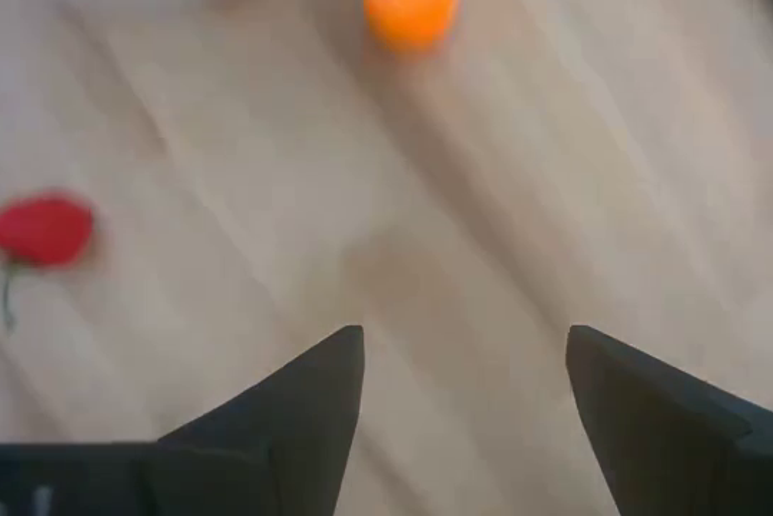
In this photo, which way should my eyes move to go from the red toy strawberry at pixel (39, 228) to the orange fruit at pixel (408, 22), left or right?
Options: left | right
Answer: right
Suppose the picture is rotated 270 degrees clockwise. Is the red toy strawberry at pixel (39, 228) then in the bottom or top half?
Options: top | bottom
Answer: bottom
